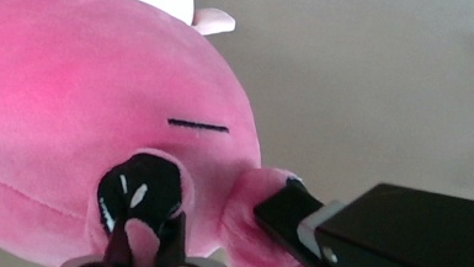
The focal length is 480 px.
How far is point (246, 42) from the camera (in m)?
0.571
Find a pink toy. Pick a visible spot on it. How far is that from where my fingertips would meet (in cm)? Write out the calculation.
Where the fingertips would meet: pixel (150, 255), depth ≈ 16.4 cm
Pink toy: pixel (26, 87), depth ≈ 19.8 cm
Forward = object depth - fingertip depth = 19.8 - 16.4 = 3.4 cm
Right of the fingertips ≈ -5.3 cm
Down from the fingertips ≈ -5.7 cm
Total distance = sqrt(forward^2 + right^2 + down^2) = sqrt(3.4^2 + (-5.3)^2 + (-5.7)^2) = 8.5 cm
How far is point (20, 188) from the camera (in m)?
0.184
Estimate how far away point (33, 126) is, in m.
0.191
